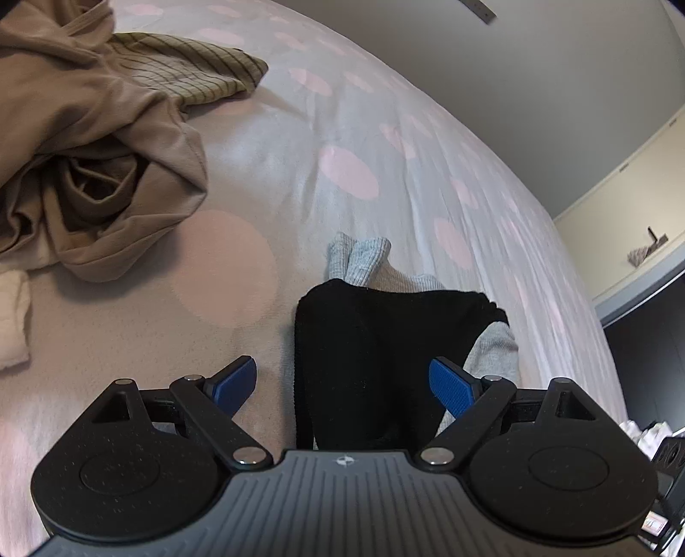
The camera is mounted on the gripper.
the spot at [241, 187] z-depth ... 21 cm
depth to the spot at [452, 62] ... 144 cm
viewer distance to the spot at [417, 524] ... 4 cm
z offset the spot at [492, 154] from the spot at [219, 203] ... 87 cm
